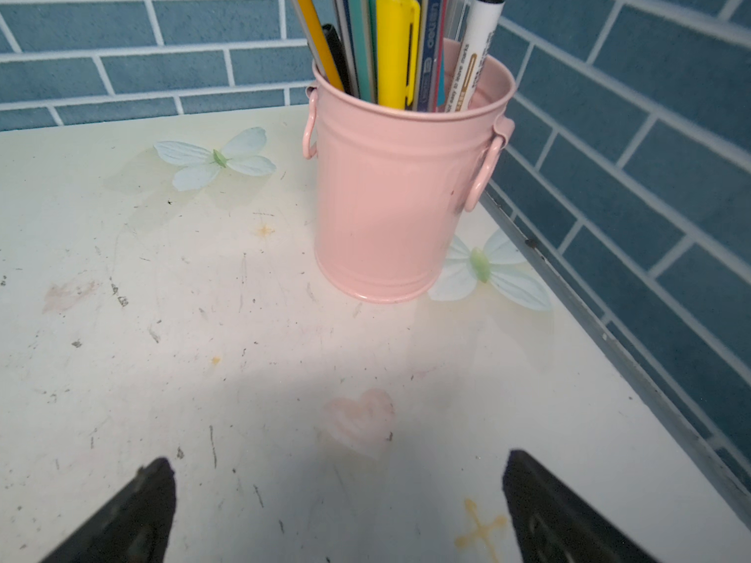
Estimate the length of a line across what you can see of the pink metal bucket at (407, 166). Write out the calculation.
True size ≈ 8.9 cm
Edge pixels: (317, 185), (490, 177)
Size in pixels = √((490 − 317)² + (185 − 177)²) = 173 px
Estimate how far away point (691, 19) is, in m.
0.193
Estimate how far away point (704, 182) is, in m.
0.200
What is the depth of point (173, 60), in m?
0.342
